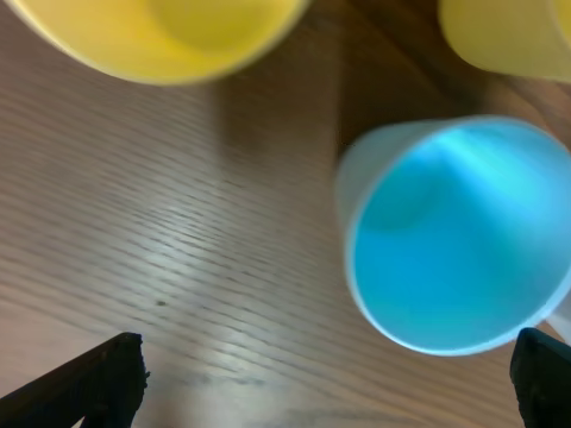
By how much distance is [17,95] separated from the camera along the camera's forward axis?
172mm

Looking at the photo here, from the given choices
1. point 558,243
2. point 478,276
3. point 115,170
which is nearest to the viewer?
point 558,243

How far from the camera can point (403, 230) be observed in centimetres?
19.6

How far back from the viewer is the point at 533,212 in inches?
5.07

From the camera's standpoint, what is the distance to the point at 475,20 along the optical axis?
0.135 metres

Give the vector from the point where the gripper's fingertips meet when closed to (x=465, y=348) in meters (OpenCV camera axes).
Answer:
(0.052, 0.011, 0.028)

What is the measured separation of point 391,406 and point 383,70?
196 mm

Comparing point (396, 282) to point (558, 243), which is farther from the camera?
point (396, 282)

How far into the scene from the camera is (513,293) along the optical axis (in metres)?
0.130

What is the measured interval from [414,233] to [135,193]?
13.7 cm

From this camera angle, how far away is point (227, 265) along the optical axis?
7.88 inches

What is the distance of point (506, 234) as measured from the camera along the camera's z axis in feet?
0.462

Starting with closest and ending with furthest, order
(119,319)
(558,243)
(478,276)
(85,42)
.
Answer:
(85,42), (558,243), (478,276), (119,319)

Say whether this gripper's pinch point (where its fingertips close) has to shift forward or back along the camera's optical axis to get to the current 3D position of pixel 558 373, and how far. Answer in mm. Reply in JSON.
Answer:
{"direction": "back", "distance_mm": 23}

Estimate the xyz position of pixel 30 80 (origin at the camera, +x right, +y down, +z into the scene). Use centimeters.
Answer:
(-10.6, -5.6, 17.0)

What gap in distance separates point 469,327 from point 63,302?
18.8 cm

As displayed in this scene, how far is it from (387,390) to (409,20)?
0.672 ft

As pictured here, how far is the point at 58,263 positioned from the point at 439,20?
212 millimetres

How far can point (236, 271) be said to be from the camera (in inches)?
7.93

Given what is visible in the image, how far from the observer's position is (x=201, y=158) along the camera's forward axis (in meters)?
0.184

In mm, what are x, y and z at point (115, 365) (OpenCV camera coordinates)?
(-37, 33, 87)

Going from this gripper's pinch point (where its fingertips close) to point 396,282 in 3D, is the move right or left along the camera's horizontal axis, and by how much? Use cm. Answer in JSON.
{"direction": "right", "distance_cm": 3.8}

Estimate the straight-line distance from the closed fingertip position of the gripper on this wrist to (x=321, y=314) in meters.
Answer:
0.120

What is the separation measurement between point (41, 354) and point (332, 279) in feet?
0.510

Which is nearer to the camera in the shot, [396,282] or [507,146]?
[507,146]

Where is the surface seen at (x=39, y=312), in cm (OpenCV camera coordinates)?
(-12.2, 4.9, 20.2)

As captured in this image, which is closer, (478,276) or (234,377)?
(478,276)
